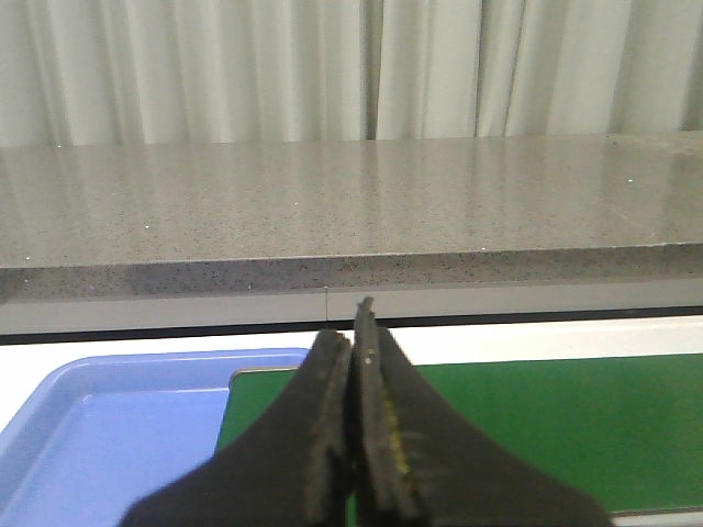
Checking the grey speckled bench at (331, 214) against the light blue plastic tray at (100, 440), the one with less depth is the light blue plastic tray.
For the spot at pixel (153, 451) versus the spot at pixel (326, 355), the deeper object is the spot at pixel (153, 451).
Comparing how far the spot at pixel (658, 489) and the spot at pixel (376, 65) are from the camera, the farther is the spot at pixel (376, 65).
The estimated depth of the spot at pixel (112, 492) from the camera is 41 cm.
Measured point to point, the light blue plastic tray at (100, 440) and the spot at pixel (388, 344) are 45 cm apart.
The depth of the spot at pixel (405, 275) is 61 cm.
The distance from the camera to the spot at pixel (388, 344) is 10 cm.
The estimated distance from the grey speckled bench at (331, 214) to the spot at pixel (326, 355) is 63 cm.
